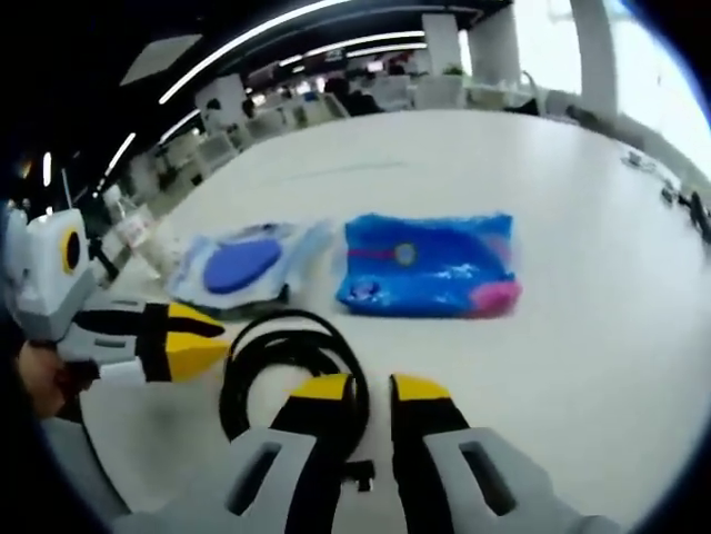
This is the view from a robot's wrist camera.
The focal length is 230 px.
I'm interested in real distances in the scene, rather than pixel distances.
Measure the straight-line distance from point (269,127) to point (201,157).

95.2 cm

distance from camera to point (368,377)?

13.4 cm

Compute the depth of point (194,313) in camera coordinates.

14.0 cm

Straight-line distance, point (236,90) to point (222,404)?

566.5 cm

